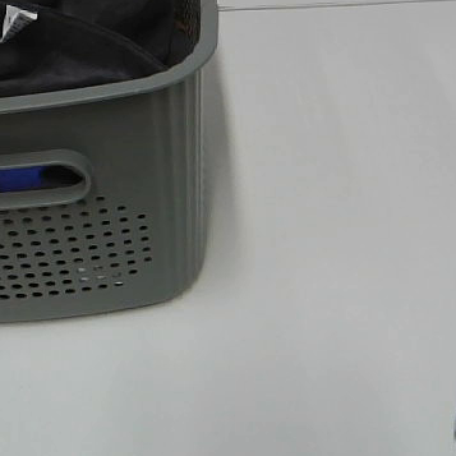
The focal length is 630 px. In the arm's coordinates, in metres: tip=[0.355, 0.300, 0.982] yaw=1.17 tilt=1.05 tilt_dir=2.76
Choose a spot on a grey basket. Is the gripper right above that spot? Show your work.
Grey basket: pixel (24, 259)
Where the gripper would land: below the picture
Offset right in the picture ≈ -0.110 m
Offset up in the picture ≈ 0.167 m
Picture right, in the arm's axes = (cos(yaw), sin(yaw)) = (cos(1.17), sin(1.17)) = (0.390, 0.921)
Picture up, in the arm's axes = (-sin(yaw), cos(yaw)) = (-0.921, 0.390)
Move = offset right × picture right + offset up × picture up = -0.110 × (0.390, 0.921) + 0.167 × (-0.921, 0.390) = (-0.197, -0.036) m
Goal = tip + move = (0.355, 0.300) + (-0.197, -0.036) = (0.158, 0.264) m
Distance to move = √((-0.197)² + (-0.036)²) = 0.200 m
Lined up (within 0.02 m)? 0.200 ≥ 0.02, so no
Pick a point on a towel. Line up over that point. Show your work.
Towel: pixel (50, 22)
Where the gripper would land: below the picture
Offset right in the picture ≈ -0.120 m
Offset up in the picture ≈ 0.364 m
Picture right, in the arm's axes = (cos(yaw), sin(yaw)) = (cos(1.17), sin(1.17)) = (0.390, 0.921)
Picture up, in the arm's axes = (-sin(yaw), cos(yaw)) = (-0.921, 0.390)
Move = offset right × picture right + offset up × picture up = -0.120 × (0.390, 0.921) + 0.364 × (-0.921, 0.390) = (-0.382, 0.031) m
Goal = tip + move = (0.355, 0.300) + (-0.382, 0.031) = (-0.027, 0.331) m
Distance to move = √((-0.382)² + 0.031²) = 0.383 m
Lined up to begin with (within 0.02 m)? 0.383 ≥ 0.02, so no
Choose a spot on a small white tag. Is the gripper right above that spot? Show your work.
Small white tag: pixel (13, 22)
Where the gripper would land: below the picture
Offset right in the picture ≈ -0.141 m
Offset up in the picture ≈ 0.344 m
Picture right, in the arm's axes = (cos(yaw), sin(yaw)) = (cos(1.17), sin(1.17)) = (0.390, 0.921)
Picture up, in the arm's axes = (-sin(yaw), cos(yaw)) = (-0.921, 0.390)
Move = offset right × picture right + offset up × picture up = -0.141 × (0.390, 0.921) + 0.344 × (-0.921, 0.390) = (-0.372, 0.004) m
Goal = tip + move = (0.355, 0.300) + (-0.372, 0.004) = (-0.017, 0.304) m
Distance to move = √((-0.372)² + 0.004²) = 0.372 m
Lined up (within 0.02 m)? 0.372 ≥ 0.02, so no
